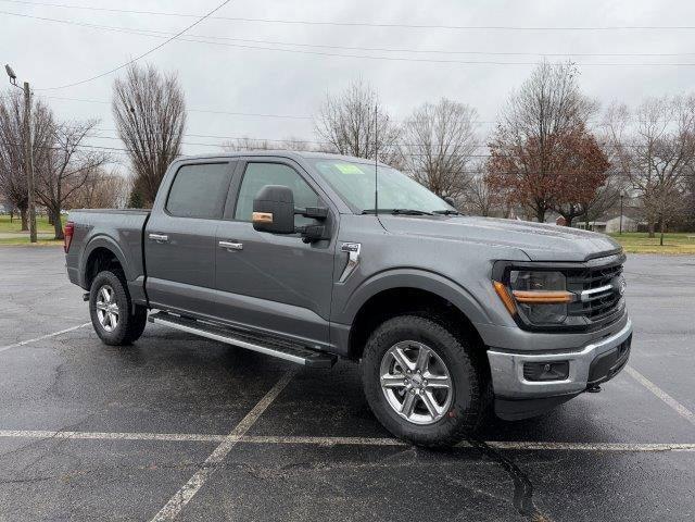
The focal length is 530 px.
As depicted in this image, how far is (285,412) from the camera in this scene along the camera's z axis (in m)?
4.11

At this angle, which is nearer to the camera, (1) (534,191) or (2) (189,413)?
(2) (189,413)

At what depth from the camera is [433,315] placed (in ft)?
11.4

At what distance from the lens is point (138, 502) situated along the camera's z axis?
280cm

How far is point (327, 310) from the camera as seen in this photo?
3.84m

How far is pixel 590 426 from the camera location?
3873 mm

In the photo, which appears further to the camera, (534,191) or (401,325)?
(534,191)

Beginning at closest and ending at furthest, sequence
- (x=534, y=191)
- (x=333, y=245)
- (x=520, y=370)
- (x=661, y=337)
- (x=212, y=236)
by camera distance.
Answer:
1. (x=520, y=370)
2. (x=333, y=245)
3. (x=212, y=236)
4. (x=661, y=337)
5. (x=534, y=191)

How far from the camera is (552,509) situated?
277 centimetres

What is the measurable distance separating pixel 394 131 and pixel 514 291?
40492mm

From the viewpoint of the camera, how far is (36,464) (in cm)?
321

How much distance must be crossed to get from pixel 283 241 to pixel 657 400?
336 cm

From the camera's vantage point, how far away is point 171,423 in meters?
3.87

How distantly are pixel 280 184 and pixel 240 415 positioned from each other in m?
1.86

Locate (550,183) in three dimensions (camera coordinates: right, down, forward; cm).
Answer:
(1125, -431, 2939)

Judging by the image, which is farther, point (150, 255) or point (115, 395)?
point (150, 255)

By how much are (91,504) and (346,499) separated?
1343 millimetres

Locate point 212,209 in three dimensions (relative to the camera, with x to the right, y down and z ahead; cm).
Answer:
(-122, -47, 479)

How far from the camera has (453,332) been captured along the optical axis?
338 centimetres

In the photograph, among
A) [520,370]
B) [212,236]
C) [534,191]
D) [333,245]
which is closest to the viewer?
[520,370]

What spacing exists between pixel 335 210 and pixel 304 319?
845 millimetres

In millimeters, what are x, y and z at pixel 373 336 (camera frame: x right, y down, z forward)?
(177, 524, 3670)

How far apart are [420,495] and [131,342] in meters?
4.28
